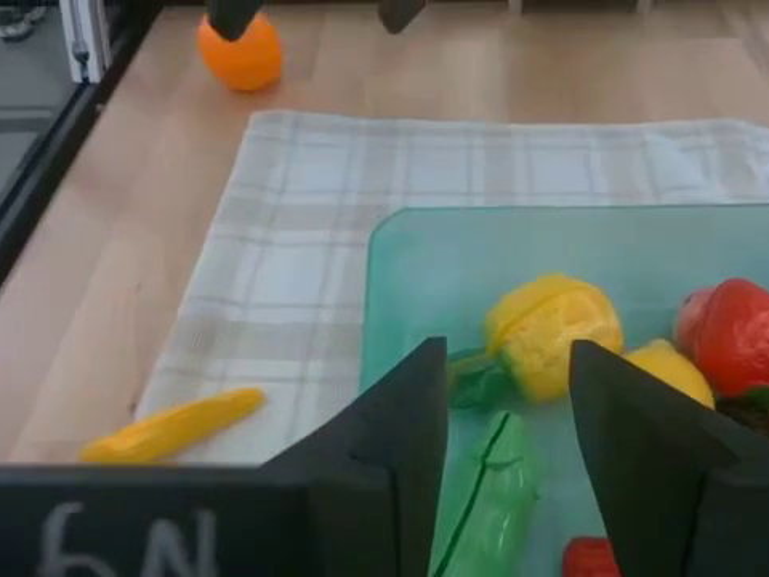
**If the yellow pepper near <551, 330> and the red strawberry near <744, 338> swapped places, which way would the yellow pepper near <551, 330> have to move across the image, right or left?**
right

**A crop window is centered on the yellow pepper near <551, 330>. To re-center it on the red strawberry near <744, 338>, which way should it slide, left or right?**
right

